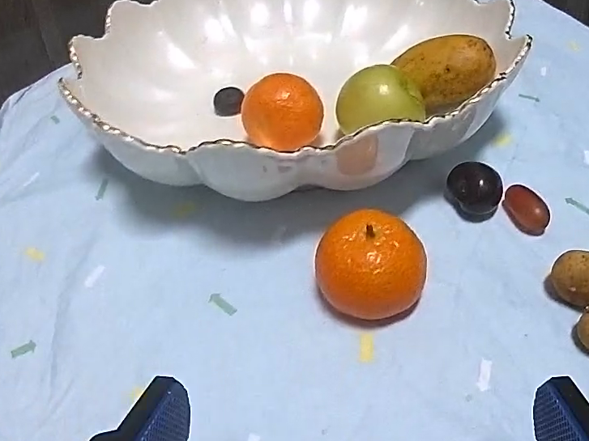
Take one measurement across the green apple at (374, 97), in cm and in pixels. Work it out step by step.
Physical size: about 4.2 cm
Edges: (335, 105), (416, 89)
Apparent size = sqrt((416 - 335)^2 + (105 - 89)^2) = 83 px
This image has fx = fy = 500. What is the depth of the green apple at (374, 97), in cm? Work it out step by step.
Distance from the camera = focal length * physical size / apparent size = 500 * 4.2 / 83 = 25.3 cm
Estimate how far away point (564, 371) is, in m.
0.186
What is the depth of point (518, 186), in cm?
24.6
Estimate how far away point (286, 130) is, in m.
0.249
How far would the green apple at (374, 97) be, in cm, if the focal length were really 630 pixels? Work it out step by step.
Distance from the camera = focal length * physical size / apparent size = 630 * 4.2 / 83 = 31.9 cm
